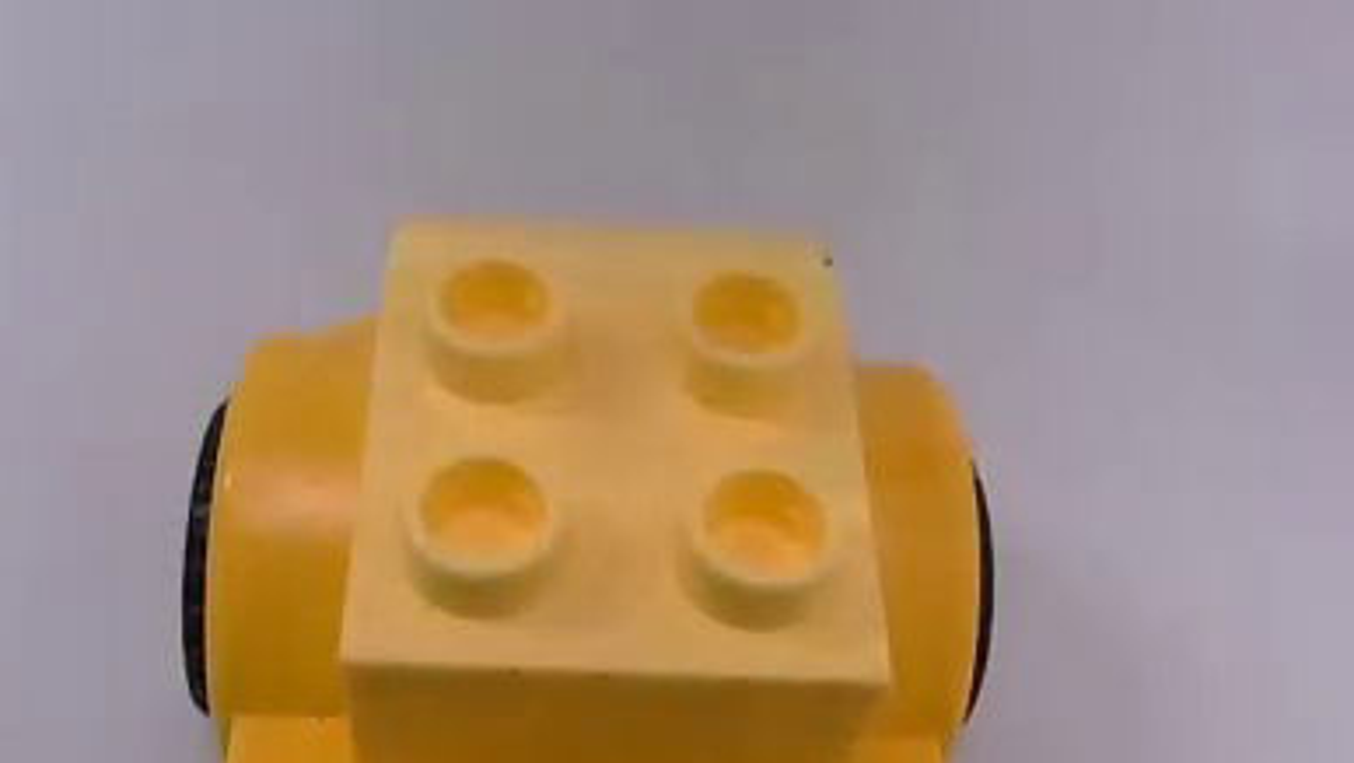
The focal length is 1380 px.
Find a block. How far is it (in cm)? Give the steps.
Pixel: (617, 607)
Opposite edges: (358, 510), (869, 526)
Apparent size = √((869 - 358)² + (526 - 510)²) = 511 px
Real size ≈ 3.2 cm
Distance from the camera = focal length × real size / apparent size = 1380 × 3.2 / 511 = 8.6 cm
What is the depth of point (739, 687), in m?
0.081
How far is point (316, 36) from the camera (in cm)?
18.2
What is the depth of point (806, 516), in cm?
8.5
